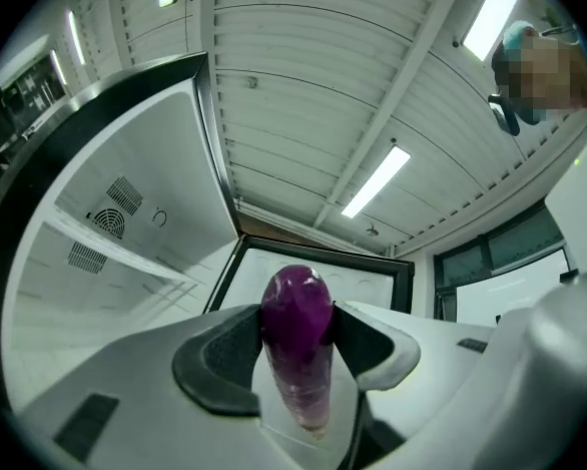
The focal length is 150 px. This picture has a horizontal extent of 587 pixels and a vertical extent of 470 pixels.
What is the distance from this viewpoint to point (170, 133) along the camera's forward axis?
0.425 ft

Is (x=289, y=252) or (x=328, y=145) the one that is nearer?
(x=289, y=252)

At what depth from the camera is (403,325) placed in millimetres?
54

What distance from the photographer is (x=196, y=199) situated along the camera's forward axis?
0.861 ft

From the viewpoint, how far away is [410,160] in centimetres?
139.4

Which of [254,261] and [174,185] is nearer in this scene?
[174,185]

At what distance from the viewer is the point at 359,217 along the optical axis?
8.496 feet

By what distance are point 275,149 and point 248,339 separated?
2.277 m

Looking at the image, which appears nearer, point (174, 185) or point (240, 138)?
point (174, 185)

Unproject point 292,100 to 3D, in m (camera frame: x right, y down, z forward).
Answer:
(-0.011, -1.449, 1.309)

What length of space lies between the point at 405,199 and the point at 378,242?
4.375 ft

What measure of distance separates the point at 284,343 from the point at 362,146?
1.770m

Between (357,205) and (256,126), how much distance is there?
66.83 inches

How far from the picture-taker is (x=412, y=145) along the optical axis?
1.240 meters

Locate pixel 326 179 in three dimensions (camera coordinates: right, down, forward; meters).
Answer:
(0.483, -0.821, 2.147)

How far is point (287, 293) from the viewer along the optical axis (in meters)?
0.077

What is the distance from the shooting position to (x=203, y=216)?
1.061 ft

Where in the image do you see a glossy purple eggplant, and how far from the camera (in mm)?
(298, 347), 75 mm
